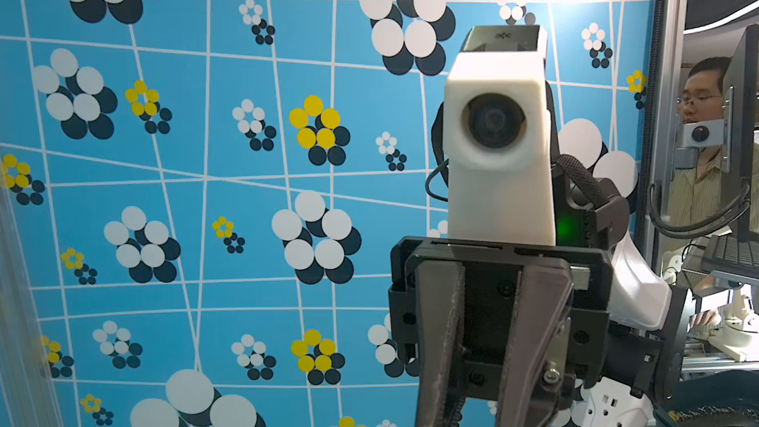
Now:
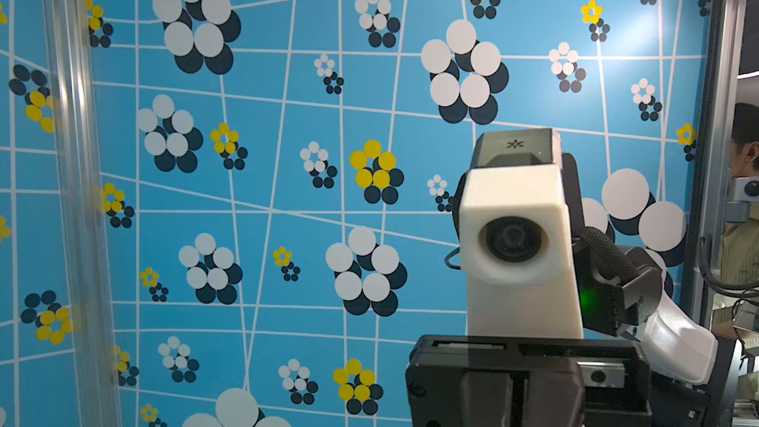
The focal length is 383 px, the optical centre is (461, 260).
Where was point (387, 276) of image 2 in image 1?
[340, 242]
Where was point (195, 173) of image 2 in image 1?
[112, 139]
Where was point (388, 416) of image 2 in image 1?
[352, 384]
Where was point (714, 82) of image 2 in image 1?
[662, 27]
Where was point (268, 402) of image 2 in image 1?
[224, 381]
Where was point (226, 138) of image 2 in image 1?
[144, 98]
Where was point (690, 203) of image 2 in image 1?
[641, 152]
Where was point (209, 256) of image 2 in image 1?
[140, 231]
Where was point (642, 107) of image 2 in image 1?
[593, 53]
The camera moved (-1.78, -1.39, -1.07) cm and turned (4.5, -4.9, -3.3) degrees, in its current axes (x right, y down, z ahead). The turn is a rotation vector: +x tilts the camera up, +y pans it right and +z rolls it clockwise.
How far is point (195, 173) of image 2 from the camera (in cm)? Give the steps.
In image 1: (112, 139)
Lens distortion: small, but non-square pixels can throw off triangulation
Estimated depth ≈ 62.7 cm
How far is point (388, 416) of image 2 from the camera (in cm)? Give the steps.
In image 1: (352, 384)
Lens distortion: small, but non-square pixels can throw off triangulation
Estimated depth ≈ 68.9 cm
